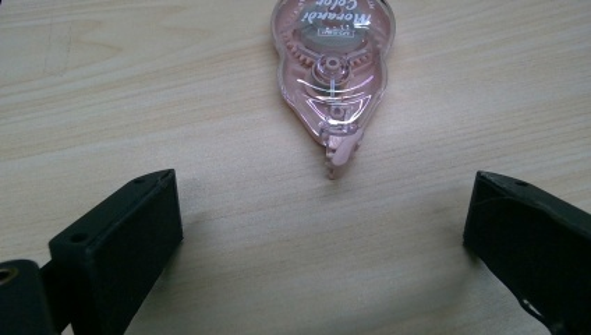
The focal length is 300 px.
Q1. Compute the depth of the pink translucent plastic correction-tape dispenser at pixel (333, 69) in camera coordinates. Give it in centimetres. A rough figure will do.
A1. 11cm

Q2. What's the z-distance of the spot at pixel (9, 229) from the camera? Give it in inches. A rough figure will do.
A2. 4in

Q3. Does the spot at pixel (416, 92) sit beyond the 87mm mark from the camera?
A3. yes

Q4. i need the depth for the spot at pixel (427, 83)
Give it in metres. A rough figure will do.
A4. 0.13m

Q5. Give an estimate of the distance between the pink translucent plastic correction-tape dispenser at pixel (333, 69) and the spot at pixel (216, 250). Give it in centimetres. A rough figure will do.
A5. 8cm

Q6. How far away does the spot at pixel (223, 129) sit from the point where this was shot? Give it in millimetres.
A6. 117mm

